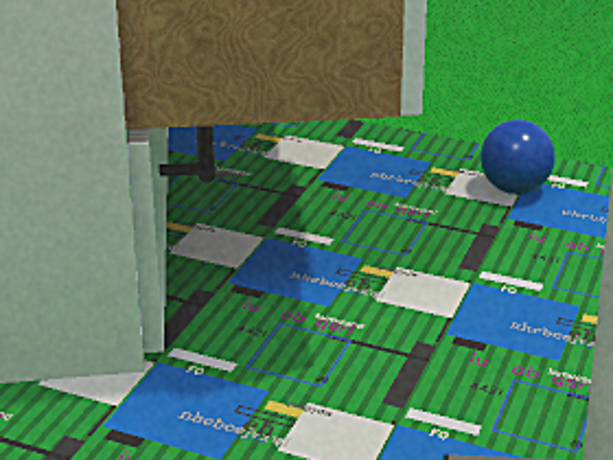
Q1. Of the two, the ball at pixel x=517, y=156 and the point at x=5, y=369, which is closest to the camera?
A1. point at x=5, y=369

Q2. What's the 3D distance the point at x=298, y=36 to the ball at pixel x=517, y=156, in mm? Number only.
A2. 286

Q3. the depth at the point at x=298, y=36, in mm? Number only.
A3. 631

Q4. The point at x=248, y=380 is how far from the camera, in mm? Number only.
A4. 715

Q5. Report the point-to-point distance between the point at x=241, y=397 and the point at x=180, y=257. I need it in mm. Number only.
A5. 158

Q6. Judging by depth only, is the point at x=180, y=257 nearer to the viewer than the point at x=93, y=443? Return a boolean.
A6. False

